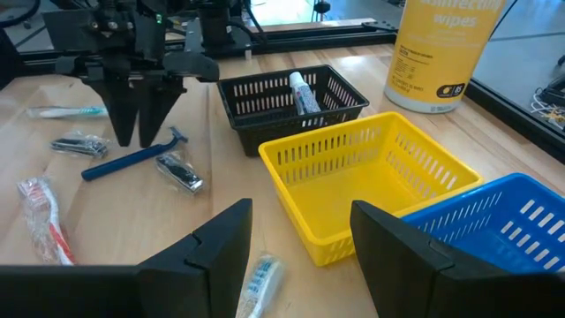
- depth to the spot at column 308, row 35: 0.61m
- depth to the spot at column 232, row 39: 0.55m
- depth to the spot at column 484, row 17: 0.32m
